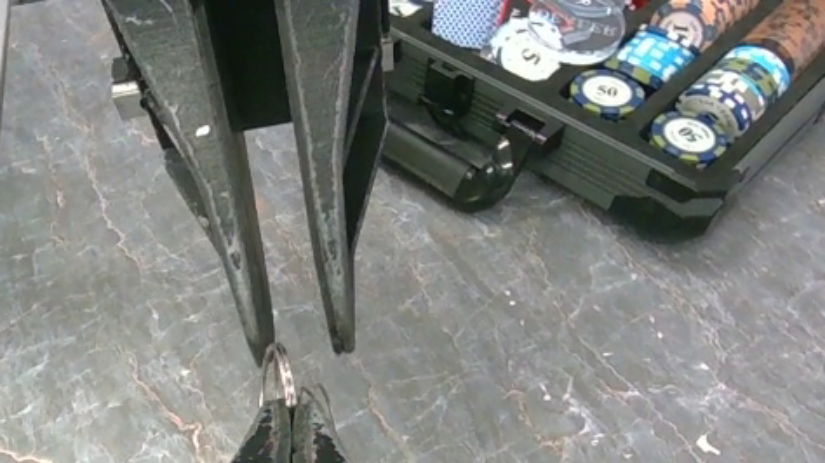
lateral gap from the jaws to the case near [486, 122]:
113 mm right.
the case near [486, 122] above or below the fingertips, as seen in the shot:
Above.
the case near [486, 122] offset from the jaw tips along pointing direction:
300 mm.
